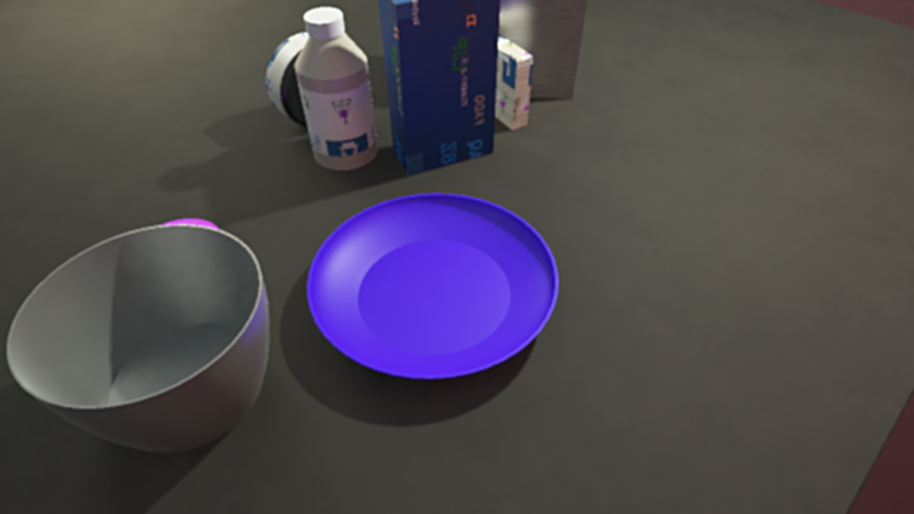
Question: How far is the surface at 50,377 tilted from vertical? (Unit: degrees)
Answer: 11

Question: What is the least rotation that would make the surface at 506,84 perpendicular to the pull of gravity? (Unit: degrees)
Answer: 90

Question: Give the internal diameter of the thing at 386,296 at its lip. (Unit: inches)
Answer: 7

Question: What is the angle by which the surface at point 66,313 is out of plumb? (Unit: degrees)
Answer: 9

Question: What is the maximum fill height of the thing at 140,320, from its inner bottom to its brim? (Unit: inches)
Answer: 3

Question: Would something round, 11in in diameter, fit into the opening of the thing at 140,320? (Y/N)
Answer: N.

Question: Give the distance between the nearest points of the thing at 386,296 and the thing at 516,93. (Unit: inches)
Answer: 6

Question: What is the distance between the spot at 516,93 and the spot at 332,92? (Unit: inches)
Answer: 7

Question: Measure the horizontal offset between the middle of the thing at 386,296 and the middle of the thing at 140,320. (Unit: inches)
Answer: 7

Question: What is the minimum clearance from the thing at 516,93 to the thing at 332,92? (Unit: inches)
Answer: 5

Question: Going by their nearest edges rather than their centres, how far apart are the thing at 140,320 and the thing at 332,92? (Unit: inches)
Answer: 7

